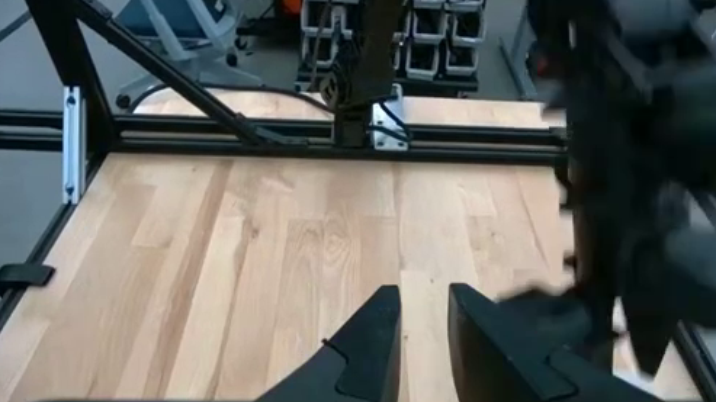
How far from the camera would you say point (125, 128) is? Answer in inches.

About 28.7 in from the camera.

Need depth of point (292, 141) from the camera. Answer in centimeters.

About 70.4 cm.

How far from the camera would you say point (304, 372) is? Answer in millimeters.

About 65 mm from the camera.

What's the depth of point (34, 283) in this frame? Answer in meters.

About 0.527 m from the camera.

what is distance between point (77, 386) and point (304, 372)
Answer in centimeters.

Roughly 48.6 cm.

